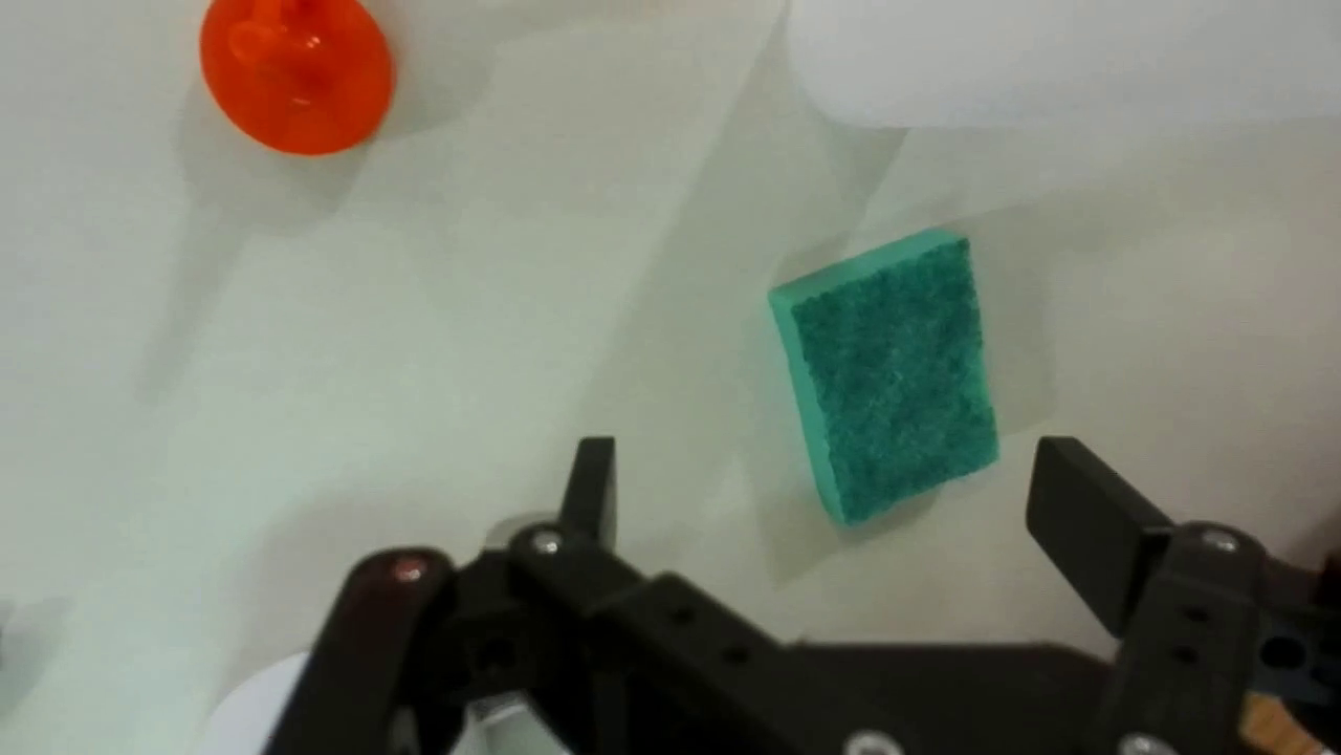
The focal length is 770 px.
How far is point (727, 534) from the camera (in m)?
0.267
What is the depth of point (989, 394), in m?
0.252
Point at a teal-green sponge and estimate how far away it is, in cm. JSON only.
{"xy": [877, 316], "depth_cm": 23.3}
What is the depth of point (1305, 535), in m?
0.350
